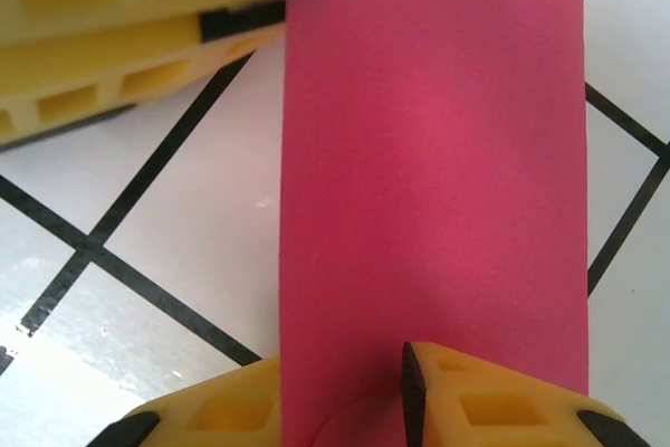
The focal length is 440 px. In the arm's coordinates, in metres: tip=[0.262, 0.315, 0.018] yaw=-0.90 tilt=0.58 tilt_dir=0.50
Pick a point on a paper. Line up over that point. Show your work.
Paper: at (436, 189)
Where the gripper would land: (366, 367)
Error right in the picture ~ 0.016 m
Error up in the picture ~ 0.038 m
Picture right, in the arm's axes = (cos(yaw), sin(yaw)) = (cos(-0.90), sin(-0.90)) = (0.622, -0.783)
Picture up, in the arm's axes = (-sin(yaw), cos(yaw)) = (0.783, 0.622)
Move = error right * picture right + error up * picture up = 0.016 * (0.622, -0.783) + 0.038 * (0.783, 0.622) = (0.040, 0.011) m
New position = tip + move = (0.262, 0.315) + (0.040, 0.011) = (0.302, 0.326) m
Length of the move = sqrt(0.040**2 + 0.011**2) = 0.041 m
Lined up before moving (within 0.02 m)? 0.041 >= 0.02, so no
